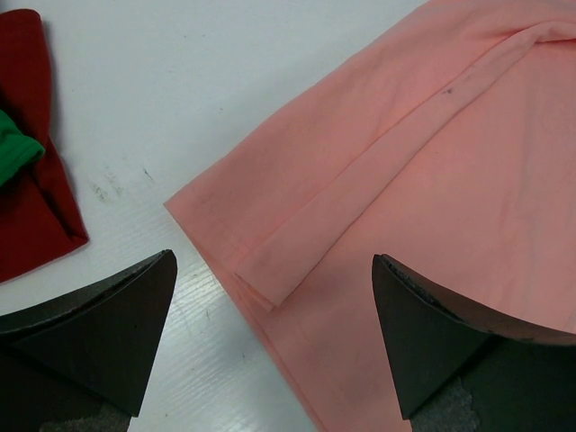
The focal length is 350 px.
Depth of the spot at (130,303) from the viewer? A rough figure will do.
107 mm
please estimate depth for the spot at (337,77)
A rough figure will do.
293 mm
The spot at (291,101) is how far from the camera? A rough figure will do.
291 mm
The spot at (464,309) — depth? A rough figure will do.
87 mm
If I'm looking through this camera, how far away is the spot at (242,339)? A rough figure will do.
259 mm
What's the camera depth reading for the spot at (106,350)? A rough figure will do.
93 mm
